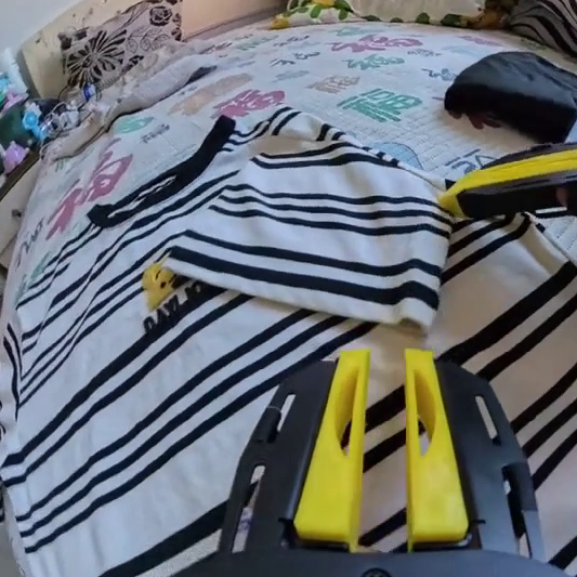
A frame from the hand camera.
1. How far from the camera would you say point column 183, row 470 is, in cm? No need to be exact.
About 20 cm.
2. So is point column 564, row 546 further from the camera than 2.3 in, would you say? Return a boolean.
true
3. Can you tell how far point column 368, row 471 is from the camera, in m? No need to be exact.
It's roughly 0.16 m from the lens.
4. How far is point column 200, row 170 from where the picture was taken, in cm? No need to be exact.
About 39 cm from the camera.
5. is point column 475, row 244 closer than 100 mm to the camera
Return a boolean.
false
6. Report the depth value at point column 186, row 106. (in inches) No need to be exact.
That's 26 in.
